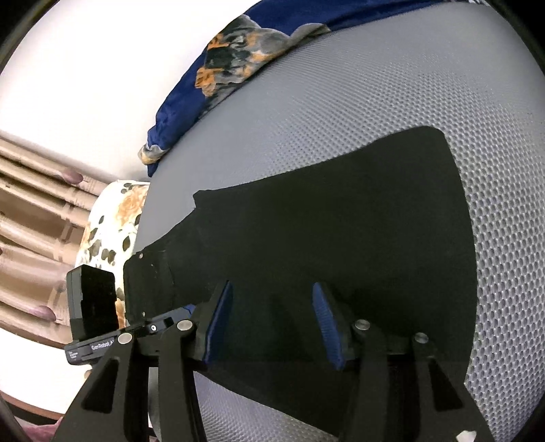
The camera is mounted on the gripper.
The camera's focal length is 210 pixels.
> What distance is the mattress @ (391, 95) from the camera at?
14.0 centimetres
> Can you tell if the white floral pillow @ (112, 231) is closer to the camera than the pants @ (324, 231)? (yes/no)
No
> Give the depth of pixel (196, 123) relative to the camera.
47.5 centimetres
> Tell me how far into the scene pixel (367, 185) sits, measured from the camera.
13.7 centimetres
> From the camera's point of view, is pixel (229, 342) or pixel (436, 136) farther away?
Pixel (229, 342)
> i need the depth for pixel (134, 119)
53.2 centimetres
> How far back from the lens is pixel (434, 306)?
8.7 centimetres
